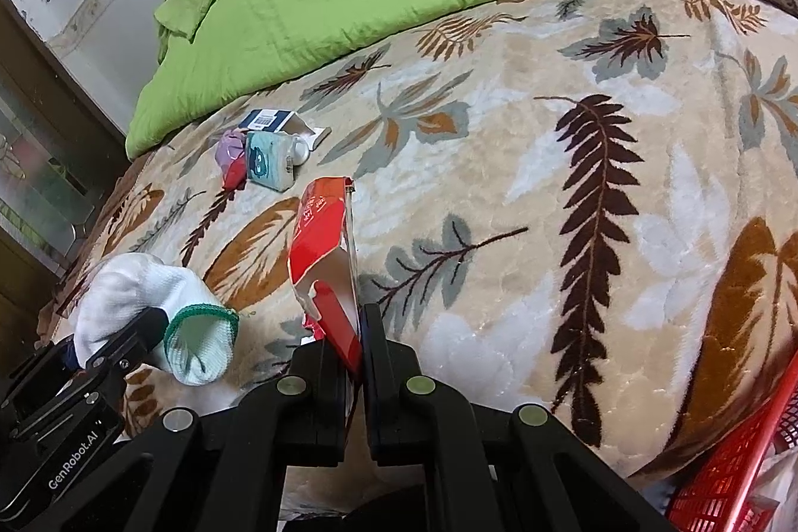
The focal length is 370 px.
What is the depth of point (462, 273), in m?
0.190
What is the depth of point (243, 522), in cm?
4.1
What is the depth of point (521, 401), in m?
0.137
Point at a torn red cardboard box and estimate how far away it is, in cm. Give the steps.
Pixel: (321, 259)
Edges: (291, 279), (355, 276)
Size in pixels = sqrt((355 - 291)^2 + (279 - 276)^2) = 64 px
Real size ≈ 1.7 cm
Depth = focal length * real size / size in pixels = 370 * 1.7 / 64 = 9.8 cm
